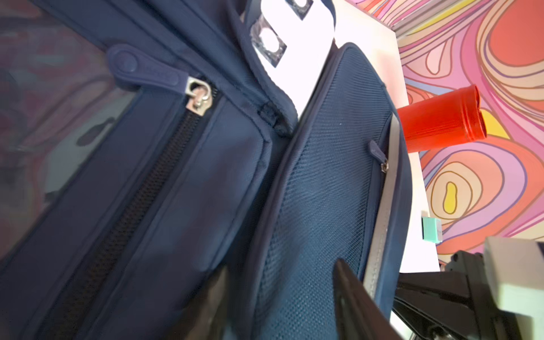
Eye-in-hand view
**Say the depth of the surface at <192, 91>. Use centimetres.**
8.7

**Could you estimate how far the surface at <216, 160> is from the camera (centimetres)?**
8.8

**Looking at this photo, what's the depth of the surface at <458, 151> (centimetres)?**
55.5

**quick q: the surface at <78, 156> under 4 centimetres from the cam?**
no

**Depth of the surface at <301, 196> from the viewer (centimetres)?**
10.6

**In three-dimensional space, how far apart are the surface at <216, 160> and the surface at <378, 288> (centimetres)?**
14.9

